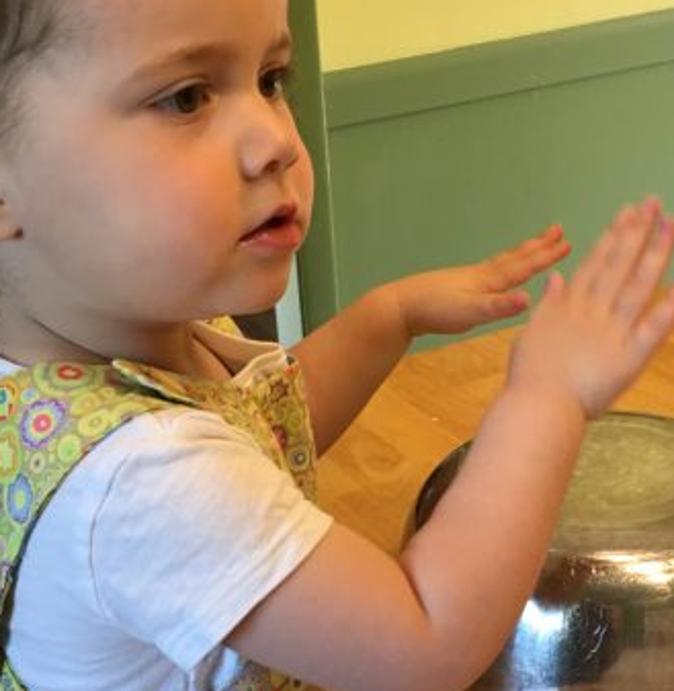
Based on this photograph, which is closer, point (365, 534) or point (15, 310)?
point (15, 310)

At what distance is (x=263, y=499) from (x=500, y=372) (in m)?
0.60

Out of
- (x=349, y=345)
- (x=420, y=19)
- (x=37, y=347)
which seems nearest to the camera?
(x=37, y=347)

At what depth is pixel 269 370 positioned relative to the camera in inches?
29.7

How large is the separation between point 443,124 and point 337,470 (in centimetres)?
122

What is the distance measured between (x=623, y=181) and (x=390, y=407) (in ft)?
4.56

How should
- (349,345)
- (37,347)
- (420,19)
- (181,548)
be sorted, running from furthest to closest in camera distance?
(420,19)
(349,345)
(37,347)
(181,548)

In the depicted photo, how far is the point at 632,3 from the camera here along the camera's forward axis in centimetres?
221

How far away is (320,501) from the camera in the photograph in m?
0.96

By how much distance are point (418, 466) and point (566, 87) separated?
4.46 feet

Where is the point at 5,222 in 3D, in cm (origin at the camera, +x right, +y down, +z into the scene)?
(-16, -6, 62)

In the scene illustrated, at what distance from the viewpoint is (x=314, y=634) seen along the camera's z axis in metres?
0.57

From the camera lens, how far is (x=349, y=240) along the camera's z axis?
2107 millimetres

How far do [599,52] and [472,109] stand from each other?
0.26m

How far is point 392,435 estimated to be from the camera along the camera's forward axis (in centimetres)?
105

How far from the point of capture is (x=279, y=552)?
57 centimetres

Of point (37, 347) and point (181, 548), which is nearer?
point (181, 548)

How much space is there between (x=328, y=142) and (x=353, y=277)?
25 cm

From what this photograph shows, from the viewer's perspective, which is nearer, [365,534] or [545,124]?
[365,534]

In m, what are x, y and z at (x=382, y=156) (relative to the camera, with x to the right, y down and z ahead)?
(0.07, -0.31, 2.08)

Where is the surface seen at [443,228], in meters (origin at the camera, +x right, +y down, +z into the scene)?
(0.19, -0.20, 2.19)

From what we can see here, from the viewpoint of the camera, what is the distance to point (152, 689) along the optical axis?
0.63 metres

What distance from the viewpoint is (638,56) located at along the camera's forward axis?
2232 millimetres
